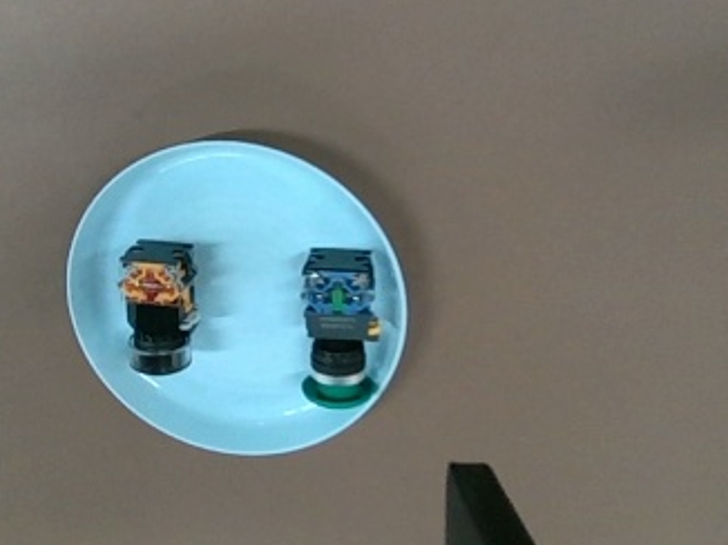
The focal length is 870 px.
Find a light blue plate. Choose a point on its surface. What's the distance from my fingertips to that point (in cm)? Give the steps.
Where the fingertips would meet: at (198, 486), depth: about 16.4 cm
Light blue plate: at (253, 206), depth: about 45.9 cm
Forward = object depth - fingertip depth = 45.9 - 16.4 = 29.5 cm
Right of the fingertips: about 1.1 cm
Down from the fingertips: about -3.7 cm
Distance = sqrt(forward^2 + right^2 + down^2) = sqrt(29.5^2 + 1.1^2 + (-3.7)^2) = 29.8 cm
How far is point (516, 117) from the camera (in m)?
0.421
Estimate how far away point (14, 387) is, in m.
0.527
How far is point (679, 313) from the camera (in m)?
0.433
